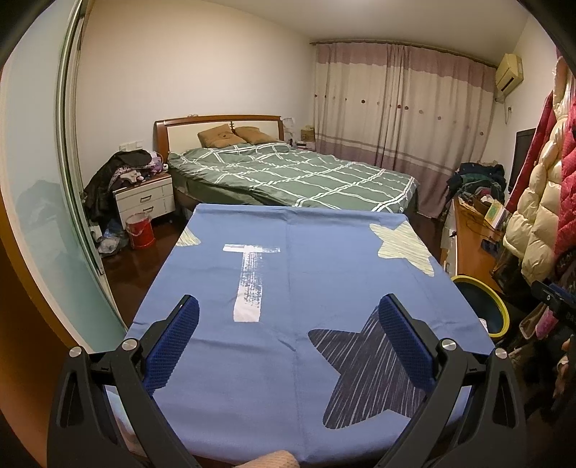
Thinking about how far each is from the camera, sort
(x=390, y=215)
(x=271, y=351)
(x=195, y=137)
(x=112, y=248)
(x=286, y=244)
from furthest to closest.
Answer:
(x=195, y=137) → (x=112, y=248) → (x=390, y=215) → (x=286, y=244) → (x=271, y=351)

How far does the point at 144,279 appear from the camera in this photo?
1351 millimetres

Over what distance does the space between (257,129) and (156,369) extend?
3043 millimetres

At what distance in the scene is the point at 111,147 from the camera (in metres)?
1.526

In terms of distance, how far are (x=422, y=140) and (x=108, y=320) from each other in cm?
359.3

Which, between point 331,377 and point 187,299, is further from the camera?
point 331,377

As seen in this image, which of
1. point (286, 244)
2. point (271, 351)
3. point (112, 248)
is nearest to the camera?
point (271, 351)

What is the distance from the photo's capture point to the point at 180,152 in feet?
6.839

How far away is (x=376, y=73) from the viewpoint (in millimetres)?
2388

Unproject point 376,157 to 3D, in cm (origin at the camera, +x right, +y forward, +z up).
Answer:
(133.6, 293.1, 118.4)

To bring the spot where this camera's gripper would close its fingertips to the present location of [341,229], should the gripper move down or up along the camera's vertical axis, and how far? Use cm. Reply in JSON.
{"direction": "up", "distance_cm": 5.5}

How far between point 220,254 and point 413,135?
3134 mm

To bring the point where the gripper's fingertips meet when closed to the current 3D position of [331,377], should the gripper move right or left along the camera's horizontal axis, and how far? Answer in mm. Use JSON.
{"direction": "right", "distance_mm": 56}

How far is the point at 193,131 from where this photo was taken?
82.73 inches

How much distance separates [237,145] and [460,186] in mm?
2489

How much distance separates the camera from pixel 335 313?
32.3 centimetres

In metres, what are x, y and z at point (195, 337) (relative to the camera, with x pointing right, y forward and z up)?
(-0.124, 0.263, -0.137)

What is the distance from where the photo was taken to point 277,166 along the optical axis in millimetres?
1892

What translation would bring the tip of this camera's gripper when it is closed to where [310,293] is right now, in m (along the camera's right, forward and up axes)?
(0.041, 0.228, -0.058)

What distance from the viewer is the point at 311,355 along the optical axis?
0.843ft

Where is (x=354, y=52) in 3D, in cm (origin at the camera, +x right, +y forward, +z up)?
(106.4, 241.9, 286.3)

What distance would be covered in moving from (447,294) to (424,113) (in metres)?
3.031

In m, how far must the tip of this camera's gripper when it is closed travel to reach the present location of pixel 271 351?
0.172

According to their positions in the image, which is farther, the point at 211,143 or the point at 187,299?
the point at 211,143

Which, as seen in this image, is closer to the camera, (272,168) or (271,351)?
(271,351)

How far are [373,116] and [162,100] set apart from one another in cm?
279.0

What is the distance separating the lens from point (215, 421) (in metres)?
0.169
